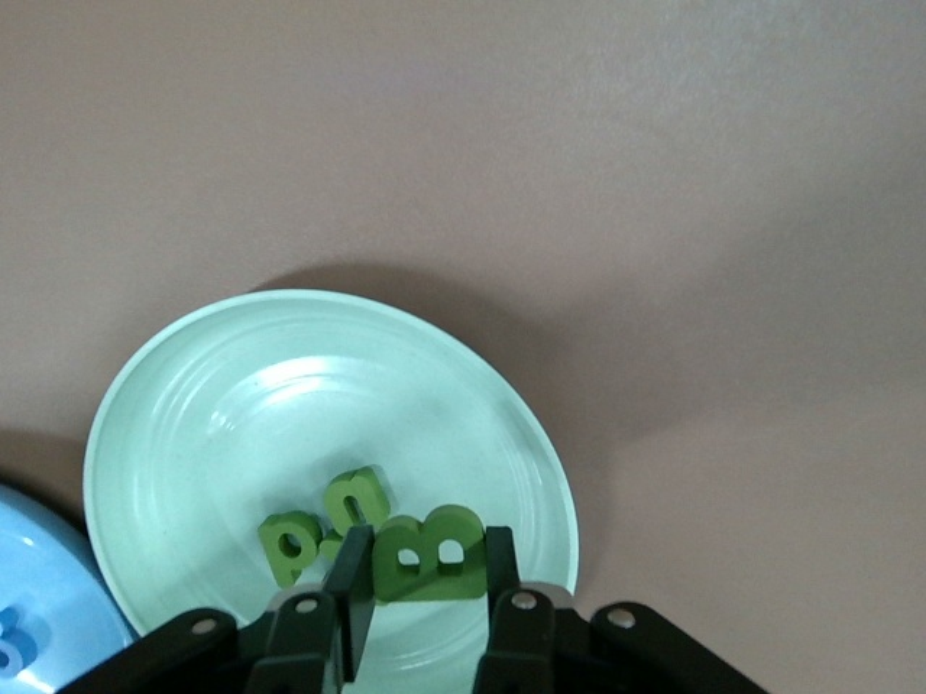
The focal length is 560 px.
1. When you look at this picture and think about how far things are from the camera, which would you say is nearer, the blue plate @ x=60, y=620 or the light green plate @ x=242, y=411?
the light green plate
